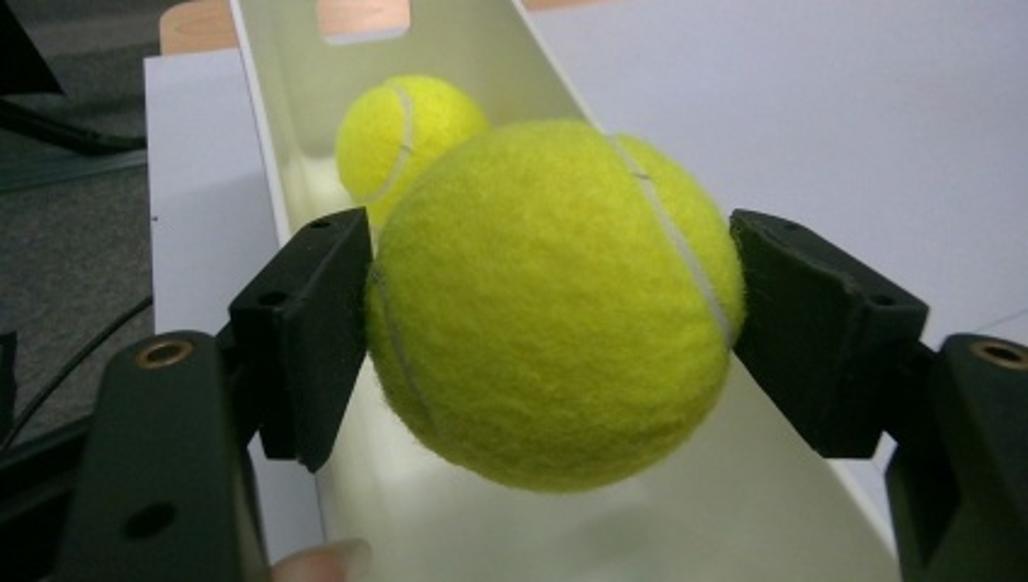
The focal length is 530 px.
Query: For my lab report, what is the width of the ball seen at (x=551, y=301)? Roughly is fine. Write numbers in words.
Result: Sixty-four millimetres.
